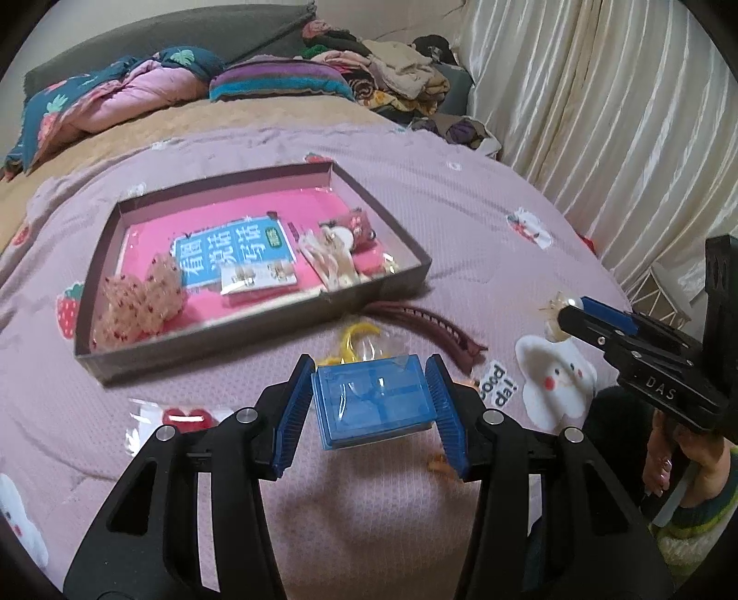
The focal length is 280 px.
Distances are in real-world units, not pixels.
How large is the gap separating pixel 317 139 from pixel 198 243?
37.5cm

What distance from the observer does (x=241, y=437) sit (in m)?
0.066

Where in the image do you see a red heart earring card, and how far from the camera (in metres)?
[187,416], 0.133 metres

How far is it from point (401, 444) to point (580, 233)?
1.653 meters

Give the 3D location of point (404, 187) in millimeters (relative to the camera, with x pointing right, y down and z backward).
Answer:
(54, -162, -407)

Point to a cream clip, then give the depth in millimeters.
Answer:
(330, 263), 233 millimeters

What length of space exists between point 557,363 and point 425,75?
6.018 ft

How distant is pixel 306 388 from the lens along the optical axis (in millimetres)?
102

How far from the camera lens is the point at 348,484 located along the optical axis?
0.475 ft

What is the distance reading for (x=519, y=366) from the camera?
229 millimetres

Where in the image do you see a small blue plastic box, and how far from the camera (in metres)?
[374,402], 0.098 metres

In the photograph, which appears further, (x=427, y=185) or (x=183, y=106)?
(x=183, y=106)

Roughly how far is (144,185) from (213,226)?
0.194 meters

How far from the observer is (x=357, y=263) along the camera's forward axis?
0.912 ft

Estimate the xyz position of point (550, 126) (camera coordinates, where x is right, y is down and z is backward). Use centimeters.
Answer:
(94.4, -87.0, -106.1)

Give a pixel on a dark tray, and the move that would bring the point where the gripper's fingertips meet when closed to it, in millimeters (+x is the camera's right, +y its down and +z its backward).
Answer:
[231,342], offset (-95, -1, -49)

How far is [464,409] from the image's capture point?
83mm

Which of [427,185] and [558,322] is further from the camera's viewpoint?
[427,185]

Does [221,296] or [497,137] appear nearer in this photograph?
[221,296]

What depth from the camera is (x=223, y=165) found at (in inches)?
14.99

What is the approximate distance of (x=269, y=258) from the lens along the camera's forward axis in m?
0.261

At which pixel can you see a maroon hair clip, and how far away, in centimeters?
(434, 323), 22.6 centimeters
